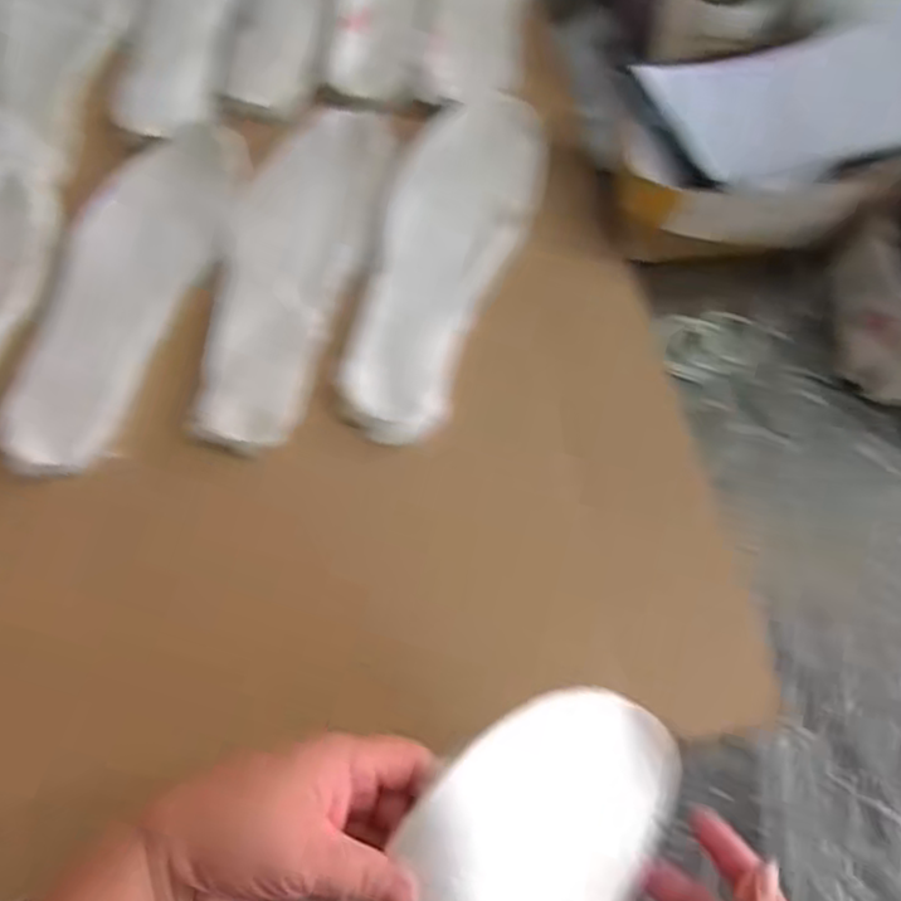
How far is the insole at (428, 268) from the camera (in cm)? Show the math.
Opposite edges: (501, 93), (375, 441)
True size ≈ 27.2 cm
Size in pixels = √((501 − 375)² + (441 − 93)²) = 370 px
Focal length ≈ 850 px
Distance = focal length × true size / size in pixels = 850 × 27.2 / 370 = 62.5 cm
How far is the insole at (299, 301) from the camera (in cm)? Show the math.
Opposite edges: (342, 109), (228, 448)
True size ≈ 25.8 cm
Size in pixels = √((342 − 228)² + (448 − 109)²) = 358 px
Distance = focal length × true size / size in pixels = 850 × 25.8 / 358 = 61.3 cm
